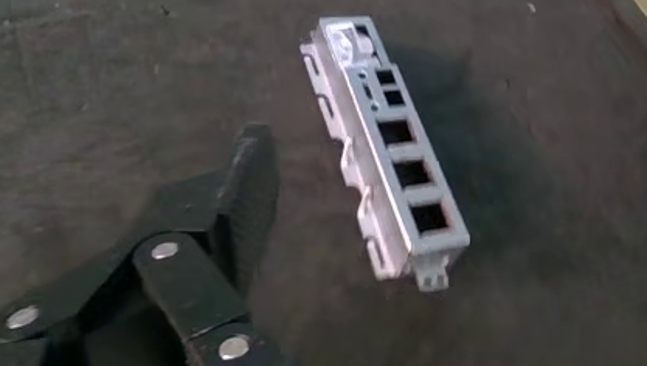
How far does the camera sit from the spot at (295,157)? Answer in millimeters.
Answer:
307 millimeters
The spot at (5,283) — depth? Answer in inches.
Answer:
10 inches
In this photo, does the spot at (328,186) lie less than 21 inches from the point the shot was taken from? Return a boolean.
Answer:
true
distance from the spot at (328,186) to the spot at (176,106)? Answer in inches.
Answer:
3 inches
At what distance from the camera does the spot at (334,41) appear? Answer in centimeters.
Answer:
30 centimeters
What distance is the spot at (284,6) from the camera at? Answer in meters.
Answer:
0.35 meters
